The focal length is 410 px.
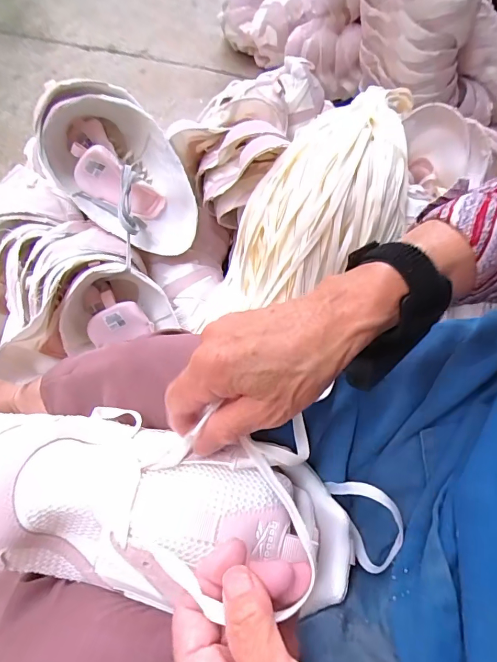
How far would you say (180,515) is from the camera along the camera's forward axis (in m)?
0.248

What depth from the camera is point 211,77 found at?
1.126 meters

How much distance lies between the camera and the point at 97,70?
1129mm

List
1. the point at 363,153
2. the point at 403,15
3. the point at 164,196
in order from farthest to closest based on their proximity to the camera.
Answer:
the point at 403,15
the point at 164,196
the point at 363,153

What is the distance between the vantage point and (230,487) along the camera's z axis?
261 mm

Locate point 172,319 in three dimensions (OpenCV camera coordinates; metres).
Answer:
(-0.107, -0.016, 0.581)

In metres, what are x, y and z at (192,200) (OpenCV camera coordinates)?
(-0.082, -0.191, 0.606)

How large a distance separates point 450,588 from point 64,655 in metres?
0.218

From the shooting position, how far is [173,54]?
1189 millimetres

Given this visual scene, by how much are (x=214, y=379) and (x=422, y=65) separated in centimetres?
91.5

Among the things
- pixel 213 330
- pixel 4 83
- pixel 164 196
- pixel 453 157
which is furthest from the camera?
pixel 4 83

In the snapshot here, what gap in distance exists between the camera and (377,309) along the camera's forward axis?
0.217 m

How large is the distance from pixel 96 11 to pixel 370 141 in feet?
4.805

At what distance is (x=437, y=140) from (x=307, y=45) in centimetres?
57.5

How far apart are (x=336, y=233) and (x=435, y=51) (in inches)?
23.61

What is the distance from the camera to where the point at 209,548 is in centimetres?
24.4

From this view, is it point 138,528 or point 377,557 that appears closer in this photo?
point 138,528

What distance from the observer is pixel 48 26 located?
1212 millimetres

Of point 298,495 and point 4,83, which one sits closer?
point 298,495

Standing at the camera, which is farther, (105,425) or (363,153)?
(363,153)

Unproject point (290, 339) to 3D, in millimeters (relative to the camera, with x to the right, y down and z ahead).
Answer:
(22, 4, 220)

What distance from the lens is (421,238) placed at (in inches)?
9.42

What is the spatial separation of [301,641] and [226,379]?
0.165 metres
